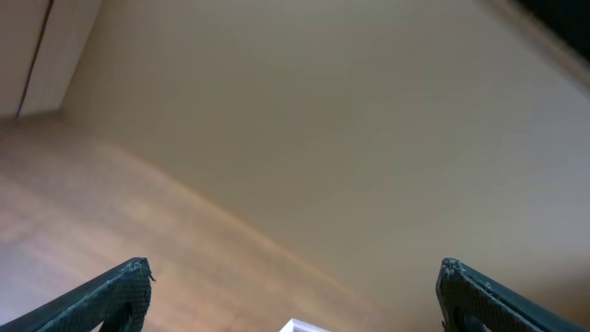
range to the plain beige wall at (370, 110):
69.4 cm.
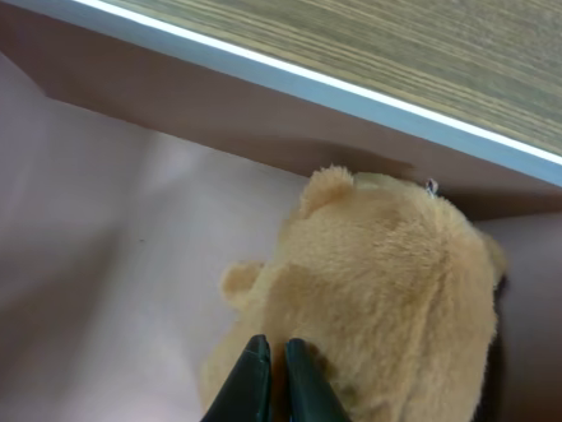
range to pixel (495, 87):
20.0 cm.
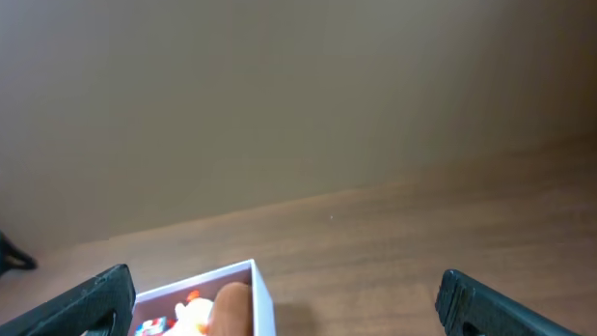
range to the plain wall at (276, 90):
60.9 cm.
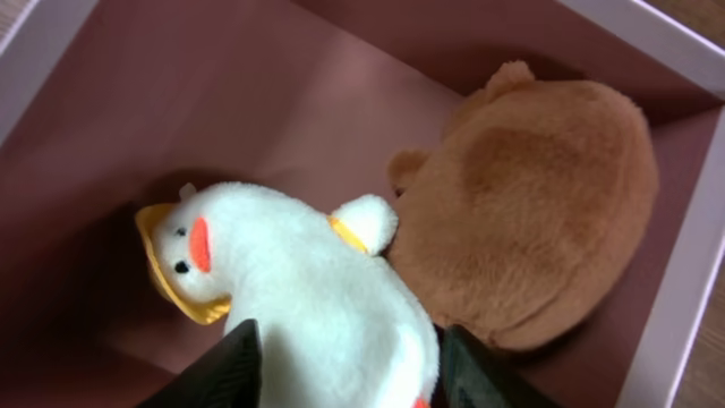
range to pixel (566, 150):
11.3 cm.
